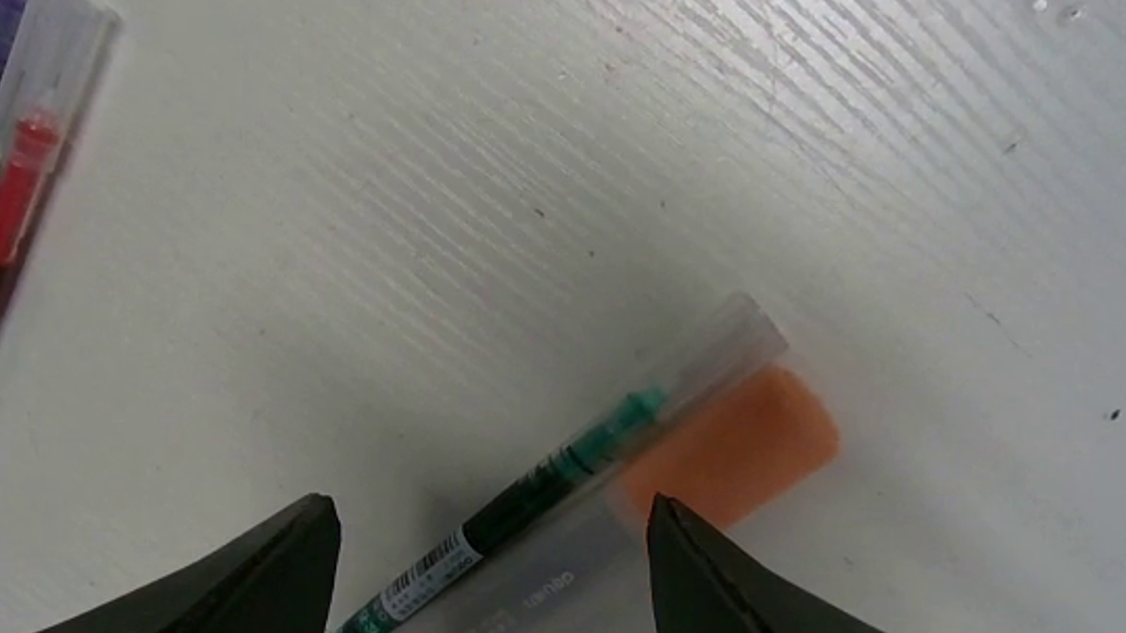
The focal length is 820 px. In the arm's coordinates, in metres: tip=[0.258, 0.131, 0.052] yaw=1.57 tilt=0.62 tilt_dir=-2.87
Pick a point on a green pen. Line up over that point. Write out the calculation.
Green pen: at (738, 343)
Where the gripper would land: (534, 444)
Error right in the image ~ 0.043 m
Error up in the image ~ 0.025 m
Image right, in the arm's axes = (cos(yaw), sin(yaw)) = (cos(1.57), sin(1.57)) = (0.001, 1.000)
Image up, in the arm's axes = (-sin(yaw), cos(yaw)) = (-1.000, 0.001)
Move = error right * image right + error up * image up = 0.043 * (0.001, 1.000) + 0.025 * (-1.000, 0.001) = (-0.025, 0.043) m
Target = tip + move = (0.258, 0.131) + (-0.025, 0.043) = (0.233, 0.174) m
Distance to move = sqrt((-0.025)**2 + 0.043**2) = 0.050 m
Lined up already (within 0.02 m)? 0.050 >= 0.02, so no
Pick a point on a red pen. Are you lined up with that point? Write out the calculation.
Red pen: at (59, 61)
Where the gripper would land: (534, 444)
Error right in the image ~ -0.106 m
Error up in the image ~ 0.083 m
Image right, in the arm's axes = (cos(yaw), sin(yaw)) = (cos(1.57), sin(1.57)) = (0.001, 1.000)
Image up, in the arm's axes = (-sin(yaw), cos(yaw)) = (-1.000, 0.001)
Move = error right * image right + error up * image up = -0.106 * (0.001, 1.000) + 0.083 * (-1.000, 0.001) = (-0.083, -0.106) m
Target = tip + move = (0.258, 0.131) + (-0.083, -0.106) = (0.175, 0.025) m
Distance to move = sqrt((-0.083)**2 + (-0.106)**2) = 0.135 m
Lined up (within 0.02 m)? 0.135 >= 0.02, so no
